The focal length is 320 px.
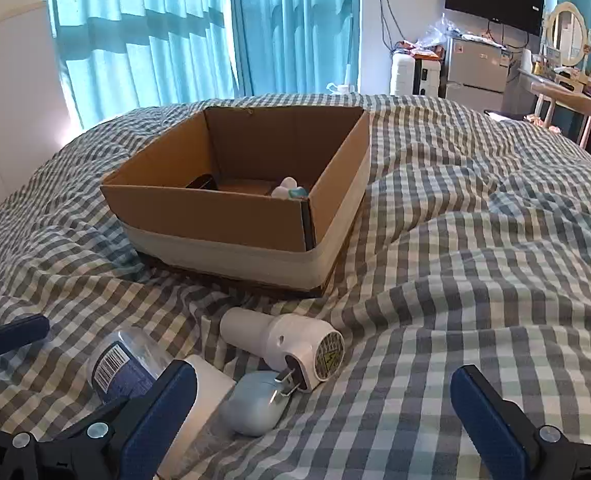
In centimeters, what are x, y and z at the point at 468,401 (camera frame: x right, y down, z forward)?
(5.5, 5.1, 8.2)

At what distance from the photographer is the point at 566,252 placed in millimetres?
204

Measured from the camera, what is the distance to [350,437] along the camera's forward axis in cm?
12.2

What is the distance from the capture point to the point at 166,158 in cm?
34.4

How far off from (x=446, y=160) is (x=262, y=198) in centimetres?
33.6

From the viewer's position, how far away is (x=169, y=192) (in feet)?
0.75

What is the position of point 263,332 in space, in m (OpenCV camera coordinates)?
(-0.023, 0.064, 0.216)

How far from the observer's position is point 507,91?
165.8cm

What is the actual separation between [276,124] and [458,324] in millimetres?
301

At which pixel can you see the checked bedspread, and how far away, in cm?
(479, 290), 17.2 cm

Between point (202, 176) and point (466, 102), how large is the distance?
6.192 feet

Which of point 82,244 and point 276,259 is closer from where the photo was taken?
point 276,259

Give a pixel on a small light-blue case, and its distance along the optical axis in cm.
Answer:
[253, 405], 18.2 cm

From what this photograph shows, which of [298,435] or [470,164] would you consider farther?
[470,164]

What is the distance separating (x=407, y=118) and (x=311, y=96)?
244mm

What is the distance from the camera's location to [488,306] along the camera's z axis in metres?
0.16

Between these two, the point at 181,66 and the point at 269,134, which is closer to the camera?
the point at 269,134

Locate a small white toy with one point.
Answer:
(289, 191)

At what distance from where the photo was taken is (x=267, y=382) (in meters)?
0.19

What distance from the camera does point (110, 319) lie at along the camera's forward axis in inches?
9.05
